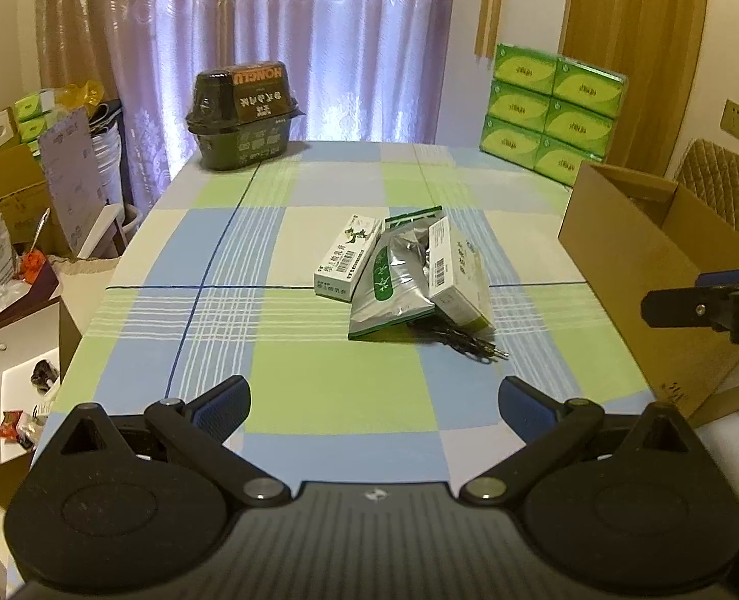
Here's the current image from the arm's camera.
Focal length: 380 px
What depth does the camera see the checked tablecloth near (332, 379) at (millimeters)?
Answer: 311 mm.
Looking at this photo, what's the depth of the open cardboard box near (654, 263) (millimeters)?
Answer: 300 mm.
closer to camera: point (304, 145) or the dark green container near (244, 114)?
Answer: The dark green container near (244, 114).
The long white box near (347, 257): more than 1000 mm from the lens or not?
Answer: No.
